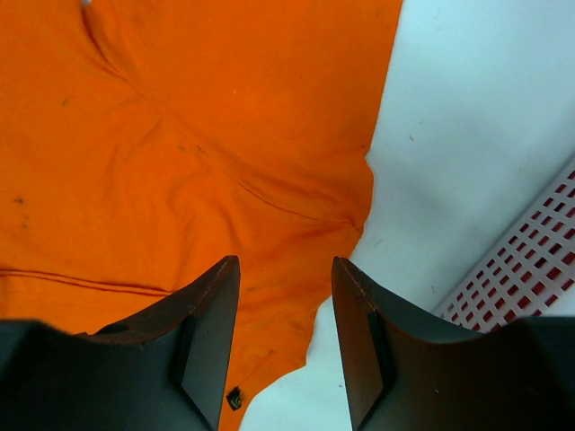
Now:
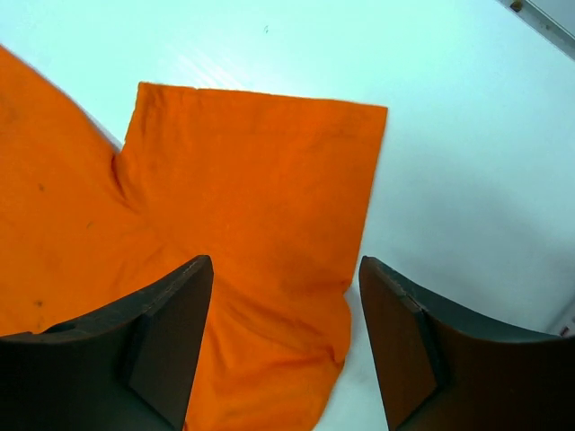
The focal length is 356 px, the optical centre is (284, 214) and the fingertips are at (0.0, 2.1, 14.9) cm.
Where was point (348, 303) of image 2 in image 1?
[370, 166]
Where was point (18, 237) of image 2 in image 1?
out of view
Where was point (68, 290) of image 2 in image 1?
[53, 182]
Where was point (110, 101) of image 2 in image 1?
out of view
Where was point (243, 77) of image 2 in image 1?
out of view
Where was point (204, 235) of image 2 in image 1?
[208, 104]
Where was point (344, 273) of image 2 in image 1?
[364, 136]
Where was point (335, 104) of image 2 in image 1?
out of view
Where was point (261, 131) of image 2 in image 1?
out of view
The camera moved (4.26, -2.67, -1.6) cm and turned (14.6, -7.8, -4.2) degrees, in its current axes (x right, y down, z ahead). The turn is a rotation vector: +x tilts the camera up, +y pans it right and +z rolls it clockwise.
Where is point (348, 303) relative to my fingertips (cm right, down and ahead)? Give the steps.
Match in image 1: (370, 166)
Lens distortion: small
Without the rotation = (370, 166) rotated by (-14.6, 7.8, 4.2) degrees = (424, 266)
Shift in x = 424 - 348 = 76 px
Pixels from centre = 424 - 284 = 140 px
Depth = (focal length · move right - pixels from centre · move ahead) / shift = (356 · 4.26 - 140 · (-1.6)) / 76 = (1516.56 - (-224)) / 76 = 1740.56 / 76 = 22.9 cm
Right of the camera = (x - centre x) · depth / focal length = (348 - 284) · 22.9 / 356 = 4.1 cm
Down from the camera = (y - centre y) · depth / focal length = (303 - 214) · 22.9 / 356 = 5.7 cm
From the fingertips = (right, down, depth) - fingertips = (4.1, 5.7, 22.9) - (0.0, 2.1, 14.9) = (4.1, 3.6, 8.0) cm
Between the fingers? no
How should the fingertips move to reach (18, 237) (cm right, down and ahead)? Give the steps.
Match in image 1: out of view, so can't triangulate
Estimated depth ≈ 26.2 cm
Right of the camera ≈ -19.9 cm
Down from the camera ≈ 1.8 cm
From the fingertips = (right, down, depth) - fingertips = (-19.9, 1.8, 26.2) - (0.0, 2.1, 14.9) = (-19.9, -0.3, 11.3) cm
Between the fingers? no
